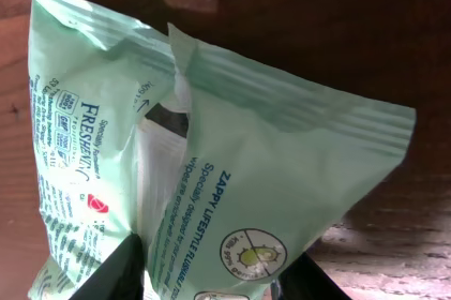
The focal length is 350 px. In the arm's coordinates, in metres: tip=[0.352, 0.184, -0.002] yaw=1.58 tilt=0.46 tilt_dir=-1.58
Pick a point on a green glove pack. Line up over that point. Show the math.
Green glove pack: pixel (230, 195)
Spot straight below the gripper: (199, 263)
Offset right in the picture ~ 0.012 m
Offset up in the picture ~ 0.033 m
Picture right, in the arm's axes = (cos(yaw), sin(yaw)) = (cos(1.58), sin(1.58)) = (-0.009, 1.000)
Picture up, in the arm's axes = (-sin(yaw), cos(yaw)) = (-1.000, -0.009)
Move = offset right * picture right + offset up * picture up = 0.012 * (-0.009, 1.000) + 0.033 * (-1.000, -0.009) = (-0.033, 0.012) m
Goal = tip + move = (0.352, 0.184) + (-0.033, 0.012) = (0.319, 0.196) m
Distance to move = sqrt((-0.033)**2 + 0.012**2) = 0.035 m
Lined up to begin with (within 0.02 m)? 0.035 >= 0.02, so no
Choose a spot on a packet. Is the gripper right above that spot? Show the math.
Packet: pixel (297, 144)
Spot straight below the gripper: (199, 263)
Offset right in the picture ~ 0.022 m
Offset up in the picture ~ 0.042 m
Picture right, in the arm's axes = (cos(yaw), sin(yaw)) = (cos(1.58), sin(1.58)) = (-0.009, 1.000)
Picture up, in the arm's axes = (-sin(yaw), cos(yaw)) = (-1.000, -0.009)
Move = offset right * picture right + offset up * picture up = 0.022 * (-0.009, 1.000) + 0.042 * (-1.000, -0.009) = (-0.042, 0.022) m
Goal = tip + move = (0.352, 0.184) + (-0.042, 0.022) = (0.310, 0.206) m
Distance to move = sqrt((-0.042)**2 + 0.022**2) = 0.047 m
Lined up (within 0.02 m)? 0.047 >= 0.02, so no
